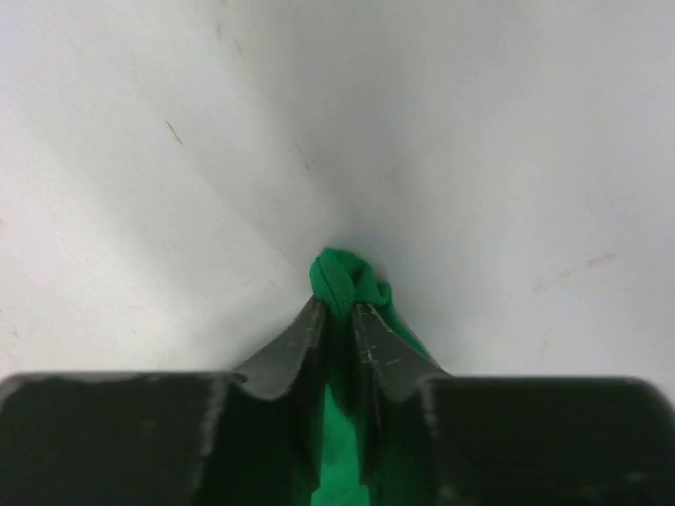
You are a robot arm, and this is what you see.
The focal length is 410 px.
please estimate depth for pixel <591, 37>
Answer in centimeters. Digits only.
9.7
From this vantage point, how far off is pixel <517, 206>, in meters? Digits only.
0.118
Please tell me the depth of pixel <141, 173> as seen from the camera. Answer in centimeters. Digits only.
15.6
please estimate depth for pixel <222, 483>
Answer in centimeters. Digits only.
3.8
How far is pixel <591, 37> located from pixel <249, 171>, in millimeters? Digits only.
104
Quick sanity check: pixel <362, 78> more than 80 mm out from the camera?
Yes
